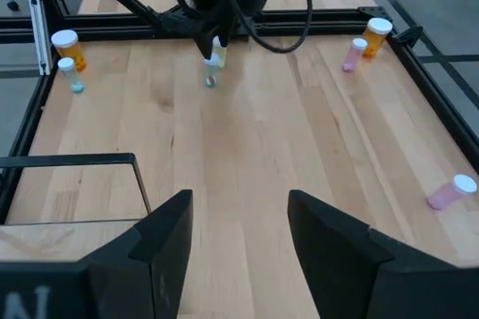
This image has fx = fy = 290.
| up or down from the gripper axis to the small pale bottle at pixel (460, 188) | down |
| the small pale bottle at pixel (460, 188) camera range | 37.3 cm |
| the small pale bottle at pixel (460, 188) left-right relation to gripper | right |
